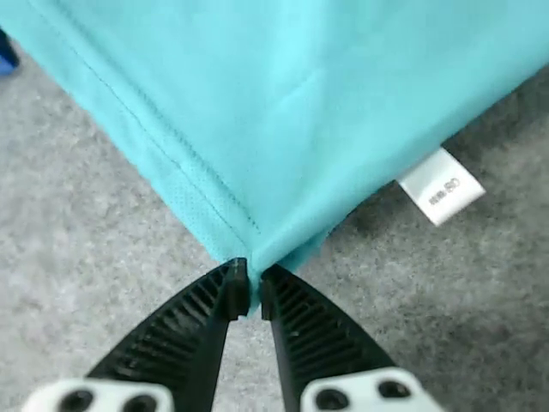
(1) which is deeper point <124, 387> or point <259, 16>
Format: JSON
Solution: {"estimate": "point <259, 16>"}
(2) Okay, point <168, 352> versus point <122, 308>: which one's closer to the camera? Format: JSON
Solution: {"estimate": "point <168, 352>"}
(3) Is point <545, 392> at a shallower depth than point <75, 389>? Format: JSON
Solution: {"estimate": false}
